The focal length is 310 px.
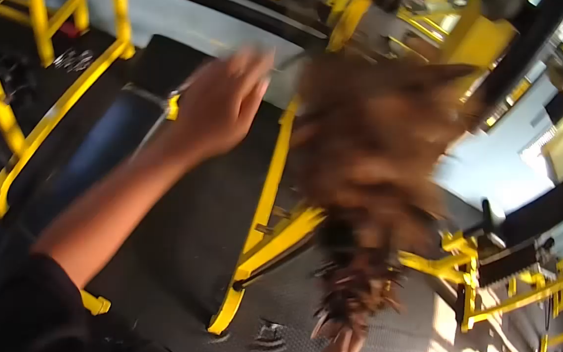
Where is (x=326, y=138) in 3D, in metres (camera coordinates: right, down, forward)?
(0.030, -0.025, 0.203)

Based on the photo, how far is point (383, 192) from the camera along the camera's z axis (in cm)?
21.1

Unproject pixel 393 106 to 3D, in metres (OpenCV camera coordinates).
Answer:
(0.064, -0.037, 0.160)

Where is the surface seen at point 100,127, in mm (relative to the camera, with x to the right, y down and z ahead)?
(-721, -182, 1057)

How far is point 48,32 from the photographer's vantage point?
1.301 metres

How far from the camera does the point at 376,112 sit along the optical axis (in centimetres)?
16.6

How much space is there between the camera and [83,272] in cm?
28.8

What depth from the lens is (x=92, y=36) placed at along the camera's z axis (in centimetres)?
175.2

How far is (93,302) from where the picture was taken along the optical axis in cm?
103.4

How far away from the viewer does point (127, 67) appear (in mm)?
1551

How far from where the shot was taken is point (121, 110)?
110.5 cm

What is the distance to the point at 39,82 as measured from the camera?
133.4cm
